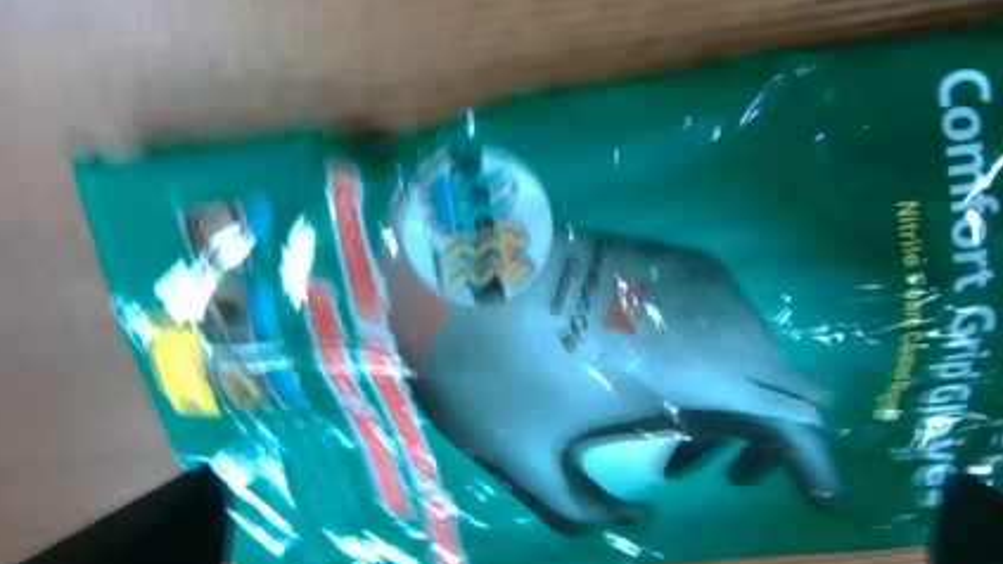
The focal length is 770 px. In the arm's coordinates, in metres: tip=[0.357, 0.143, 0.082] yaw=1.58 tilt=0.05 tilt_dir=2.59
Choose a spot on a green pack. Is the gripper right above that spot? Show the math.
Green pack: at (627, 325)
Spot straight below the gripper: (572, 270)
Gap right in the picture ~ 0.011 m
Gap up in the picture ~ -0.012 m
Picture right, in the arm's axes = (cos(yaw), sin(yaw)) = (cos(1.58), sin(1.58)) = (-0.009, 1.000)
Picture up, in the arm's axes = (-sin(yaw), cos(yaw)) = (-1.000, -0.009)
Move = gap right * picture right + gap up * picture up = 0.011 * (-0.009, 1.000) + (-0.012) * (-1.000, -0.009) = (0.012, 0.011) m
Goal = tip + move = (0.357, 0.143) + (0.012, 0.011) = (0.369, 0.154) m
Distance to move = sqrt(0.012**2 + 0.011**2) = 0.016 m
Lined up (within 0.02 m)? 0.016 < 0.02, so yes
